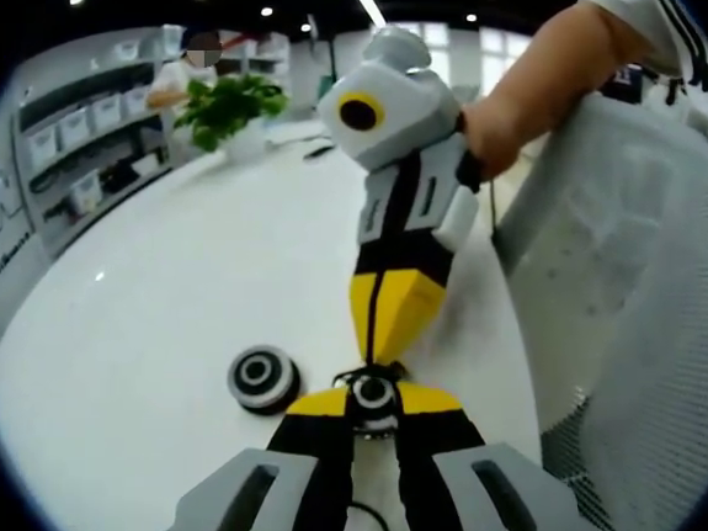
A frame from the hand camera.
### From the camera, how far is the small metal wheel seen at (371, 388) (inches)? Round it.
5 inches

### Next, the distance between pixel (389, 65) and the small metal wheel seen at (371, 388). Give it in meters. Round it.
0.18 meters

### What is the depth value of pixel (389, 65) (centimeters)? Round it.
12 centimeters

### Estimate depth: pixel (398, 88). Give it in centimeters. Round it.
12 centimeters

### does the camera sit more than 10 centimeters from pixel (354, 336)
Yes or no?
yes

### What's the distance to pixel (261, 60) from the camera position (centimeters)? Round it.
274 centimeters

